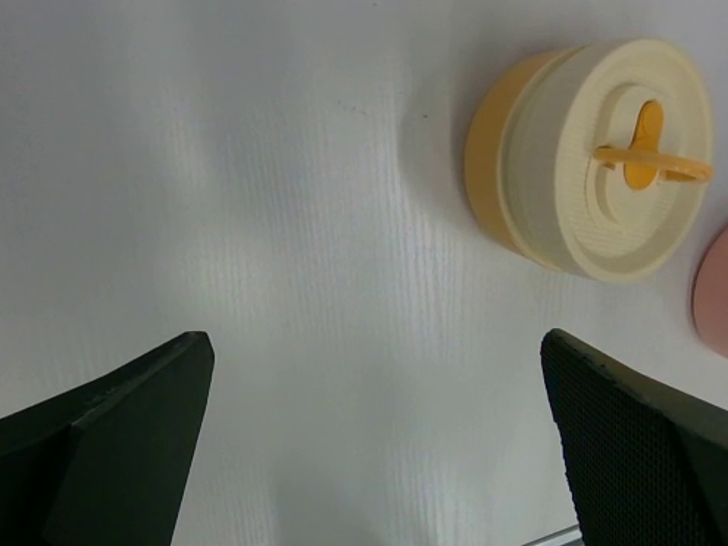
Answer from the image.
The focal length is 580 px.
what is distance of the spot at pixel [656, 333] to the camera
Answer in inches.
15.8in
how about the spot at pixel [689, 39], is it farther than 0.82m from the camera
no
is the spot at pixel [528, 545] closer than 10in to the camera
no
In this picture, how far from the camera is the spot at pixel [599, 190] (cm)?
26.5cm
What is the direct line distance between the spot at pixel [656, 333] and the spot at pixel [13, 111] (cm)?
40.3cm
